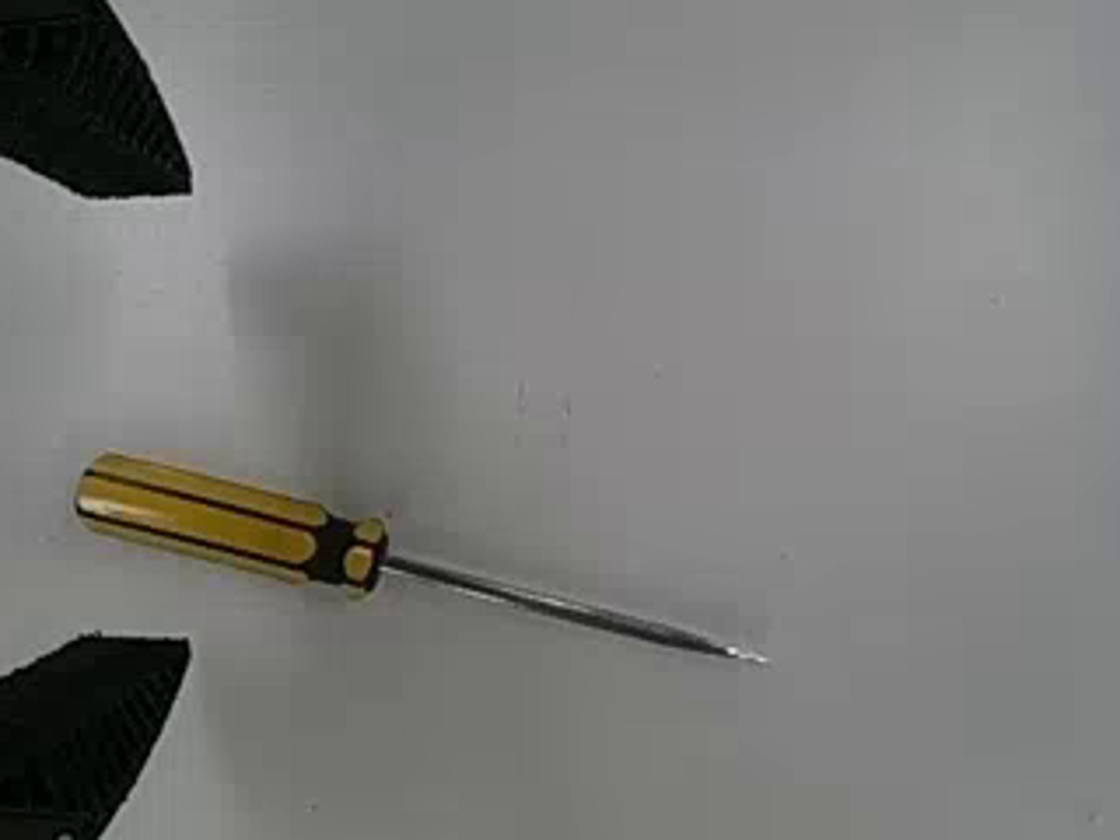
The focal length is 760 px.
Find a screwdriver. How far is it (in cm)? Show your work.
Pixel: (159, 505)
Endpoints: (82, 486), (764, 660)
Apparent size = √((764 - 82)² + (660 - 486)²) = 704 px
Actual size ≈ 18.2 cm
Distance from the camera = focal length · actual size / apparent size = 760 · 18.2 / 704 = 19.6 cm
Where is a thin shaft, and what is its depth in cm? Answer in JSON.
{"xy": [593, 617], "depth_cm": 20.3}
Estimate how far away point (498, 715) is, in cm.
20.1
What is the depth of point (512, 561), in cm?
20.4
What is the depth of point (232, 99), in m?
0.22
